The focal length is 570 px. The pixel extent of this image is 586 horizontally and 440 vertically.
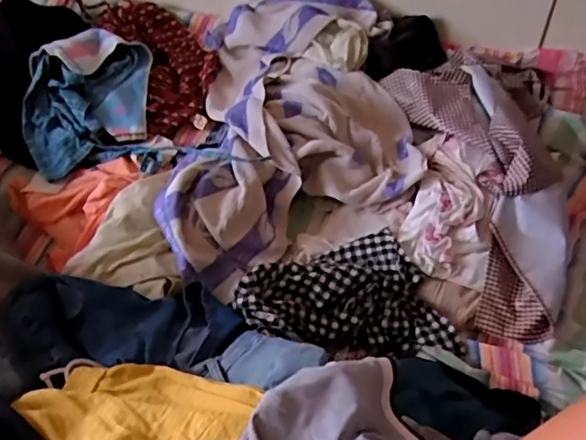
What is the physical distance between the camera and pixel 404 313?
84.7 cm

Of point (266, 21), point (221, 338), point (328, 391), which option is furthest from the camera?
point (266, 21)

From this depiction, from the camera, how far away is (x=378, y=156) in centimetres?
104.1

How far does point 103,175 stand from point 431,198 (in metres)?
0.588

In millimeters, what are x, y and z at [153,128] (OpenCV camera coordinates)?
(-279, -183, 1126)

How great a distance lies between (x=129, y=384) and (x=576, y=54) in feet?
3.361

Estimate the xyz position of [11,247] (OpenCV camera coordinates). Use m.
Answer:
(-0.508, 0.049, 1.008)

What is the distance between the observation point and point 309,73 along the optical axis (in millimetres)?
1120

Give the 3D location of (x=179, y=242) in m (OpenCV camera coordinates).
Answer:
(-0.180, 0.036, 0.891)

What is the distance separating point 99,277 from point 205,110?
438mm

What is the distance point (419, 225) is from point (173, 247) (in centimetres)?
39.9

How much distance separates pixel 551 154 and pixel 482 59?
26.1 centimetres

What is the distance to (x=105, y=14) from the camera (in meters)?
1.319

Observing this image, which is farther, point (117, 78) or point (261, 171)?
point (117, 78)

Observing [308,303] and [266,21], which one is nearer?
[308,303]

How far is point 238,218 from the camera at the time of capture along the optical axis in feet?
3.026

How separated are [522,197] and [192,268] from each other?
21.35 inches

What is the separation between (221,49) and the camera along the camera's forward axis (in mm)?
1235

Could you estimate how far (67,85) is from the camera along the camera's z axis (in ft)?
3.679

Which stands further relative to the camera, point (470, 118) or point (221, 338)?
point (470, 118)

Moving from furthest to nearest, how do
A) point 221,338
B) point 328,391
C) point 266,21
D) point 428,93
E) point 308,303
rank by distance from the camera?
point 266,21 > point 428,93 > point 308,303 > point 221,338 > point 328,391

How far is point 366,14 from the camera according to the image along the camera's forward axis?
1181 mm

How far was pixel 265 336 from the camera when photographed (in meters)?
0.696
